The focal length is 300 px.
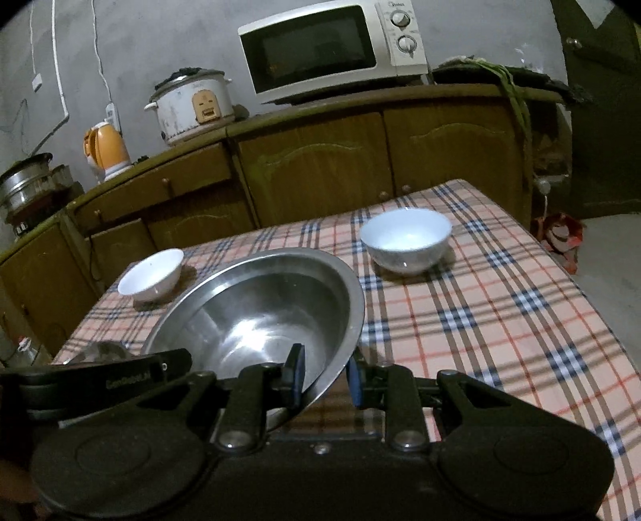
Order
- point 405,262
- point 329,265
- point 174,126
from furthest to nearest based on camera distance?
point 174,126 → point 405,262 → point 329,265

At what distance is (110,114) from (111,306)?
3.790 feet

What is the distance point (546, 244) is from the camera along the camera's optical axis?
869 mm

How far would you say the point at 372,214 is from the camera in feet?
1.895

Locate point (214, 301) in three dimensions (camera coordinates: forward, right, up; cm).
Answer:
(22.4, -8.5, -1.6)

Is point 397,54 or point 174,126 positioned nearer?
point 397,54

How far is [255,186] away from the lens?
29.23 inches

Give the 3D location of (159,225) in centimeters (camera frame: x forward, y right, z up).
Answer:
(83.6, -51.6, 17.7)

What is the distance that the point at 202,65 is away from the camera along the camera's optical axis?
0.933m

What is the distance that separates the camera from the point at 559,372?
0.215 meters

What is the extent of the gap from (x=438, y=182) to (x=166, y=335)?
27.33 inches

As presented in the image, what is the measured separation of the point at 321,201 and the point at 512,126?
543mm

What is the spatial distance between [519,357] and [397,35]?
29.20 inches

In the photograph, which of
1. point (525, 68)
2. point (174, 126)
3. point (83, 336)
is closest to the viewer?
point (83, 336)

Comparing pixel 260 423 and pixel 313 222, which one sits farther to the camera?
pixel 313 222

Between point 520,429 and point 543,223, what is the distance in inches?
44.51

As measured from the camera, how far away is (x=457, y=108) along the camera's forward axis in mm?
570

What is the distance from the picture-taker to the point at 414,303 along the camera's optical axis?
0.360m

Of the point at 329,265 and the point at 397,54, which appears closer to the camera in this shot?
the point at 329,265

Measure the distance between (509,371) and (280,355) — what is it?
0.713 ft

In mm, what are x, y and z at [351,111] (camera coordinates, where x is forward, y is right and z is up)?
(614, 67, 393)

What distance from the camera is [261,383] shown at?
83mm

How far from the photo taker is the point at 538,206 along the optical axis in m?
0.671
